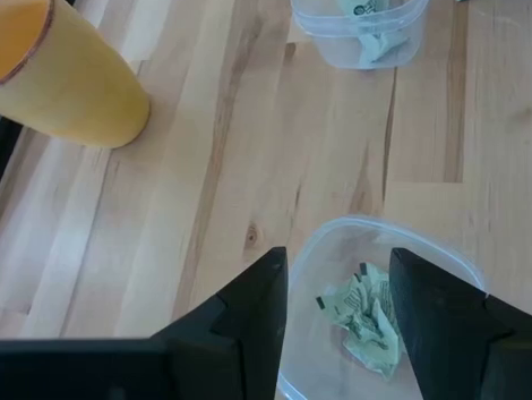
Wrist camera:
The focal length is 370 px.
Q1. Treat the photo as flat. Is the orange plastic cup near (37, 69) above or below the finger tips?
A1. above

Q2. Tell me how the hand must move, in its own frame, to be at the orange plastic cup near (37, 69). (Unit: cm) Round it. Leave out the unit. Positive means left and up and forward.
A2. (17, 5, 13)

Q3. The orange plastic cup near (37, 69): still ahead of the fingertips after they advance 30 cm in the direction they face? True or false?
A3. false

